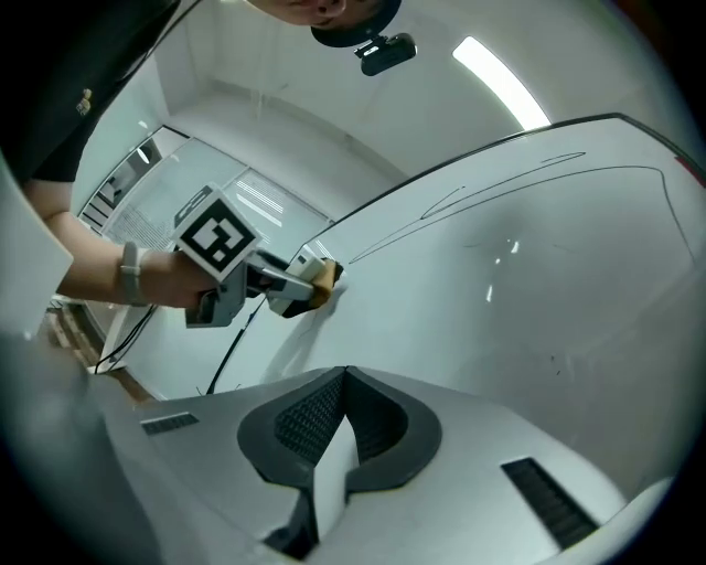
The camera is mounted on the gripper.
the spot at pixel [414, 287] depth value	173mm.
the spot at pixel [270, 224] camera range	1410mm.
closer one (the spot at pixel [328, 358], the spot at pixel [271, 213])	The spot at pixel [328, 358].
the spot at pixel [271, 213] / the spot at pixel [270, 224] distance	115mm.
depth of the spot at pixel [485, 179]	175mm.
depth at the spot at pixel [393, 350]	147mm.
